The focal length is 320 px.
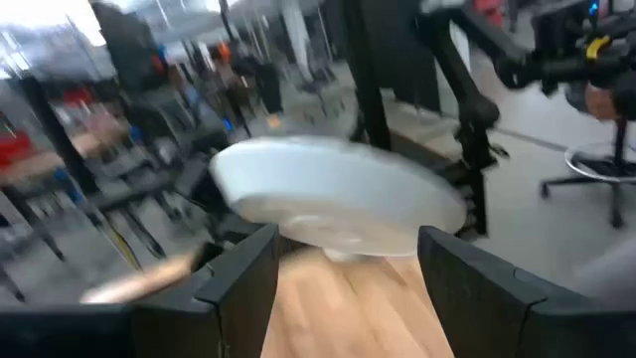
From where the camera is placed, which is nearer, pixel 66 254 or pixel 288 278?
pixel 288 278

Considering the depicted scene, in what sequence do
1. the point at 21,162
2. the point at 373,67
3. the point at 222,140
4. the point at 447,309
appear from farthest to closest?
the point at 21,162, the point at 373,67, the point at 222,140, the point at 447,309

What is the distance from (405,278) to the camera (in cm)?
55.2

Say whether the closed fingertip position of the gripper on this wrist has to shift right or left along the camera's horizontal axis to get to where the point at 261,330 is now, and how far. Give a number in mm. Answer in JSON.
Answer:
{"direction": "left", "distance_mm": 26}

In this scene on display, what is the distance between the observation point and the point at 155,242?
9.000 ft

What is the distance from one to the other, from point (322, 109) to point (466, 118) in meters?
3.862

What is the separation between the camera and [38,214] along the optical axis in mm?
2871

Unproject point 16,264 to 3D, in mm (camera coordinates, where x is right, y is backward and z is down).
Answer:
(-2996, -3138, 806)

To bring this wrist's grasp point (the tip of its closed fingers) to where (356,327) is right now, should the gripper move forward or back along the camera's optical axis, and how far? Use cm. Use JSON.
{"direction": "forward", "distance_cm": 38.3}

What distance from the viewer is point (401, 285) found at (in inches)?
21.20

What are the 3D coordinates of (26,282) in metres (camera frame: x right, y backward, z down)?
(-2.570, -2.781, 0.879)

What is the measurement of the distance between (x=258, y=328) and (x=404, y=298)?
0.480 metres

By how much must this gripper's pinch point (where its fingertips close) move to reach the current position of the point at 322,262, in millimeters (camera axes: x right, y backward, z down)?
(-7, -542, 143)

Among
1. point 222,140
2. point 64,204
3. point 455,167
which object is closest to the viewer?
point 222,140

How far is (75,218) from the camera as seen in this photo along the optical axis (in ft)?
9.872

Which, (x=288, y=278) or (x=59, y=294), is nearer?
(x=288, y=278)

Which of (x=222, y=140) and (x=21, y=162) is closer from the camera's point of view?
(x=222, y=140)

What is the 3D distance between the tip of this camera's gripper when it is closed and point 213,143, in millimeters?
364

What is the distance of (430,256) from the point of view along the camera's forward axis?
0.096m

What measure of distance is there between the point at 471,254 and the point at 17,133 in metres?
3.097

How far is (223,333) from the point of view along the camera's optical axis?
0.060 meters

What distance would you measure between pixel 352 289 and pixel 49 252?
3.874 metres

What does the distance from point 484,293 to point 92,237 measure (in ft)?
13.134

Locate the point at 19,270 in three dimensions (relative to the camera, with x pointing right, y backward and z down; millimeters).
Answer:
(-2851, -3015, 840)

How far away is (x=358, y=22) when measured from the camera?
59.2cm

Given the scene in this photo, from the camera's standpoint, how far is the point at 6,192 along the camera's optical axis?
272.3cm

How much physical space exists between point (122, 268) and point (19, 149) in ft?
3.682
